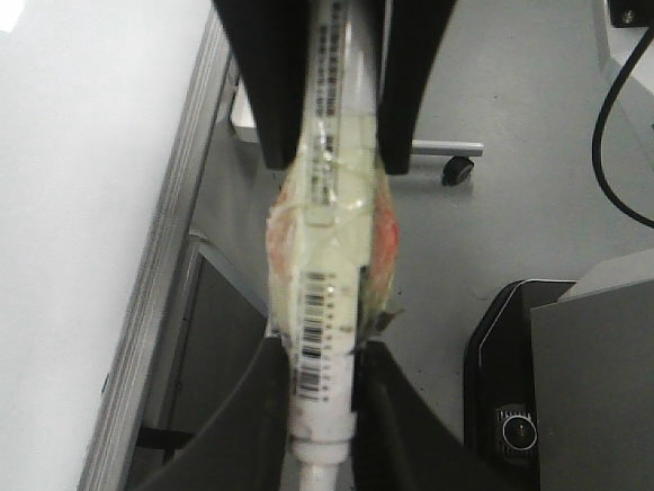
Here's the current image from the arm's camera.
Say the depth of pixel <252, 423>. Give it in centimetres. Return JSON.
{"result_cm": 8.1}
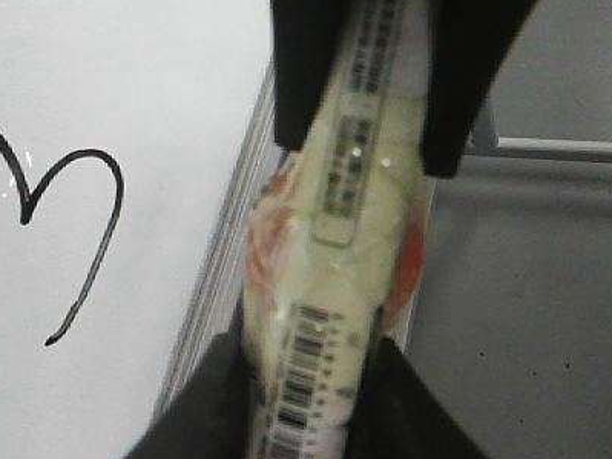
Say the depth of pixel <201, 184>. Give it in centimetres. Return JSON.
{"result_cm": 30.8}
